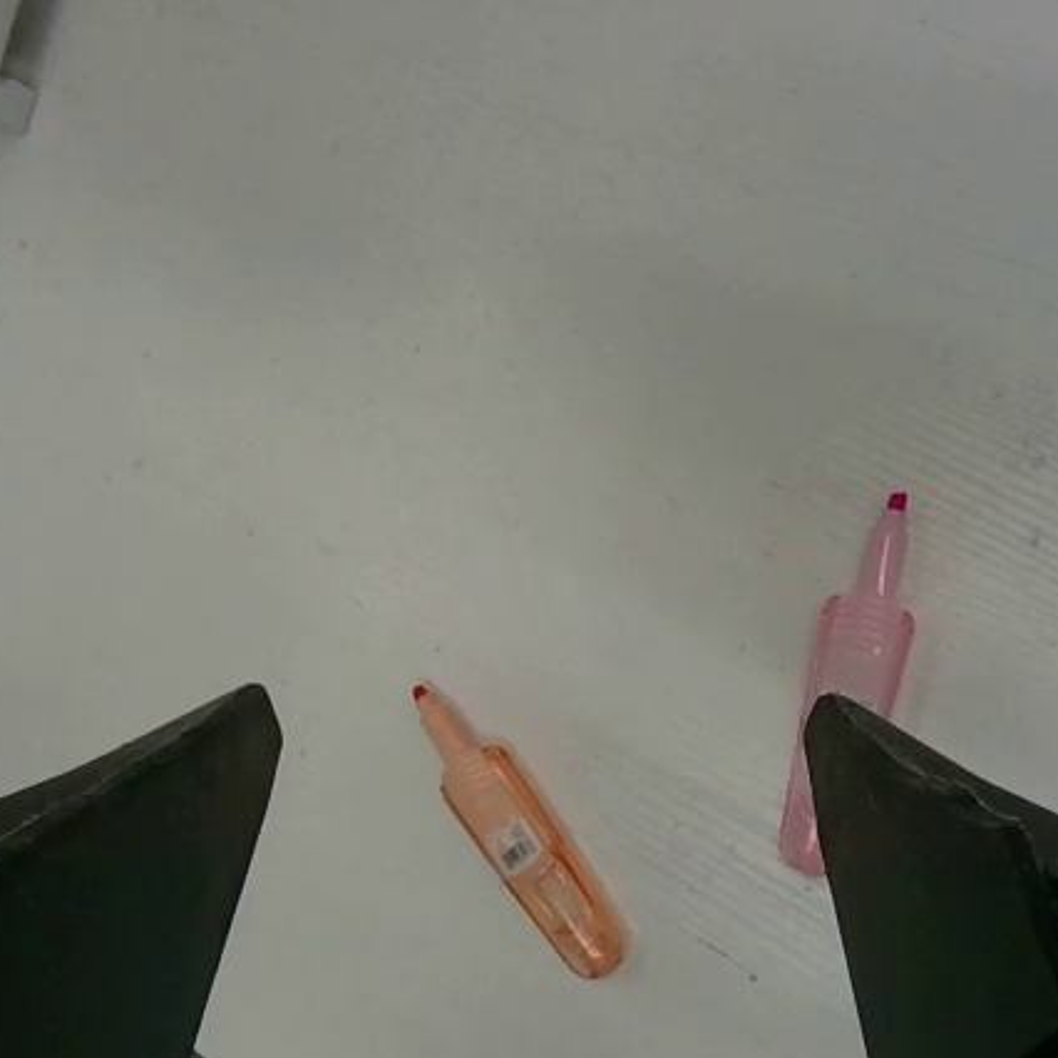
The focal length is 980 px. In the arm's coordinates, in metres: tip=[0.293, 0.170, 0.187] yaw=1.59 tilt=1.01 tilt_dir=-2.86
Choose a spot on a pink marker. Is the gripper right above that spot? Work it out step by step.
Pink marker: pixel (868, 632)
Spot straight below the gripper: (766, 697)
Error right in the picture: about 0.032 m
Error up in the picture: about 0.019 m
Picture right, in the arm's axes = (cos(yaw), sin(yaw)) = (cos(1.59), sin(1.59)) = (-0.019, 1.000)
Picture up, in the arm's axes = (-sin(yaw), cos(yaw)) = (-1.000, -0.019)
Move = error right * picture right + error up * picture up = 0.032 * (-0.019, 1.000) + 0.019 * (-1.000, -0.019) = (-0.020, 0.032) m
New position = tip + move = (0.293, 0.170) + (-0.020, 0.032) = (0.273, 0.202) m
Distance to move = sqrt((-0.020)^2 + 0.032^2) = 0.038 m
Lined up (within 0.02 m)? 0.038 >= 0.02, so no
